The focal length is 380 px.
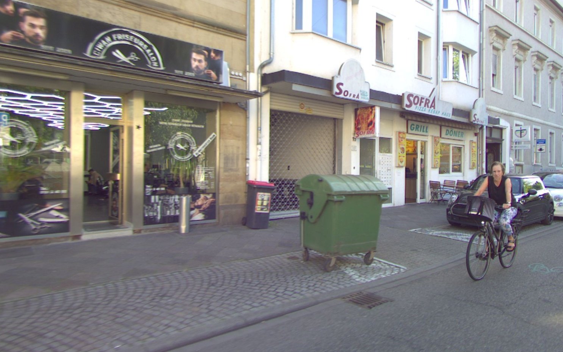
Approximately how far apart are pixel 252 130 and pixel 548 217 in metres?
8.66

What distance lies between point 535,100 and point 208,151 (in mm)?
21085

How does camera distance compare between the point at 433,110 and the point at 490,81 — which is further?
the point at 490,81

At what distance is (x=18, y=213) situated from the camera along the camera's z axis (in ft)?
21.4

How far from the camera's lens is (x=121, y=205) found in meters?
8.11

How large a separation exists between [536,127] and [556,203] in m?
13.4

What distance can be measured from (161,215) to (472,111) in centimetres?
1319

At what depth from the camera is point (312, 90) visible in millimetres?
9234

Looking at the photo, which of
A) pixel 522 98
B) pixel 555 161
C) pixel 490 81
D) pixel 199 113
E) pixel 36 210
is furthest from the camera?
pixel 555 161

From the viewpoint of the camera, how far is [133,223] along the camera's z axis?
7684 millimetres

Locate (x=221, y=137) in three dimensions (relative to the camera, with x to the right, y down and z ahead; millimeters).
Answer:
(-1398, -870, 8861)

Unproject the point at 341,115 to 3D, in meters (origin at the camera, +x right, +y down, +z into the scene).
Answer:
(1.90, -1.86, 11.81)

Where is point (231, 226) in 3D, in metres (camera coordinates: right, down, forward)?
(-1.15, 1.11, 8.71)

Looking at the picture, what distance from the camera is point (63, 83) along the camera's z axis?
687 centimetres

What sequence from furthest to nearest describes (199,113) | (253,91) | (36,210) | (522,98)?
(522,98), (199,113), (253,91), (36,210)

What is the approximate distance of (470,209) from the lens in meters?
5.31

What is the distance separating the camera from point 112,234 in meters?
7.45

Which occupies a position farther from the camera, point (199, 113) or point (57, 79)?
point (199, 113)

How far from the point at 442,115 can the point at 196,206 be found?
35.8 ft

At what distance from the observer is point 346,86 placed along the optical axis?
9.77 m

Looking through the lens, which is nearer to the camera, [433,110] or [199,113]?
[199,113]

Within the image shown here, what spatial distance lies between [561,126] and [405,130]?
60.0 feet

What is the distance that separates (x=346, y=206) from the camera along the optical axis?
573cm
